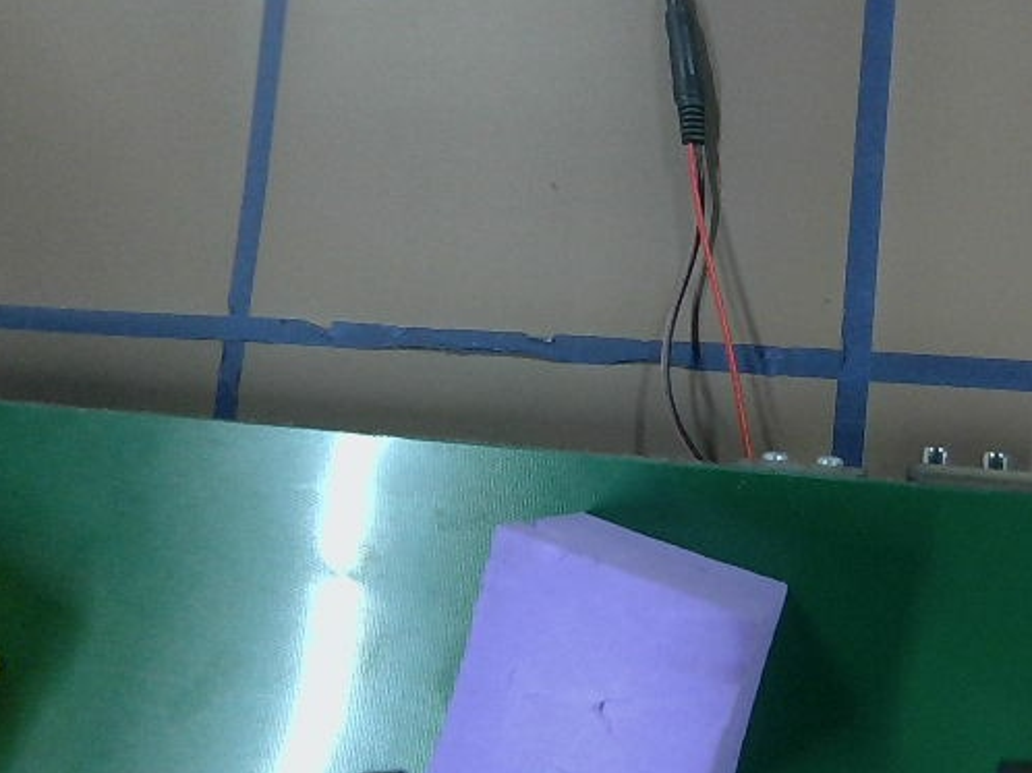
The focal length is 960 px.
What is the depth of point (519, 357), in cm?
34.8
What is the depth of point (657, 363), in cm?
33.6
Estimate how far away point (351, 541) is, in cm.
28.3
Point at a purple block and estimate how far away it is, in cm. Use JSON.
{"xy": [606, 724], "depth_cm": 20.0}
